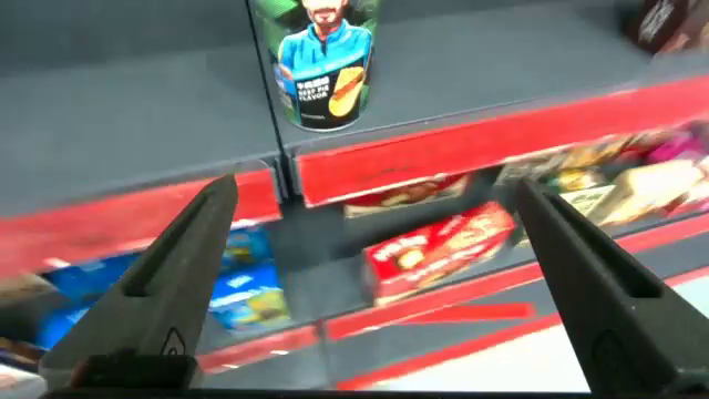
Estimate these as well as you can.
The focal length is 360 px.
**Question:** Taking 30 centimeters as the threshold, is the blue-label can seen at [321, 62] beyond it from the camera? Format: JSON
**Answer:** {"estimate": false}

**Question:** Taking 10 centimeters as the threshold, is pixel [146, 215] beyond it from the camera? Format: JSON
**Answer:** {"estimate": true}

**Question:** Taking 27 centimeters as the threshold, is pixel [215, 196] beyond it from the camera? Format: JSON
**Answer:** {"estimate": false}

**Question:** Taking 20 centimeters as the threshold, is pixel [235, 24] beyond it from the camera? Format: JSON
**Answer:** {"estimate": true}

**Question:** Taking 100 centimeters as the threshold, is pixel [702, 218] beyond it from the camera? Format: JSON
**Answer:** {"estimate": false}

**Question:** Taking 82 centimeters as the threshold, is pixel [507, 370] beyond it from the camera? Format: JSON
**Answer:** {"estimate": true}

